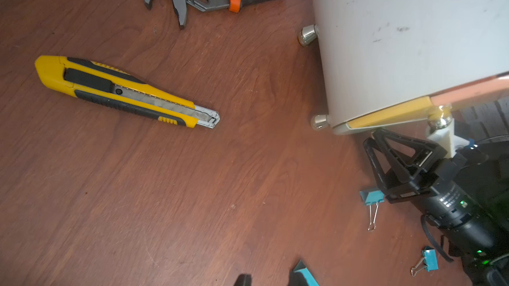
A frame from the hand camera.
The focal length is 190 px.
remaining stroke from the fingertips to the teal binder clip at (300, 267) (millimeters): 144
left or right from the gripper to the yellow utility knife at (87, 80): left
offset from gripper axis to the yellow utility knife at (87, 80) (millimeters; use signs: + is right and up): [-175, 76]
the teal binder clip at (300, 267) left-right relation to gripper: right
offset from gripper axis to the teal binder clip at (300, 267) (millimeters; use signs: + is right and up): [43, -179]
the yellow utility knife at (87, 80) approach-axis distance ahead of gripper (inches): 5.3
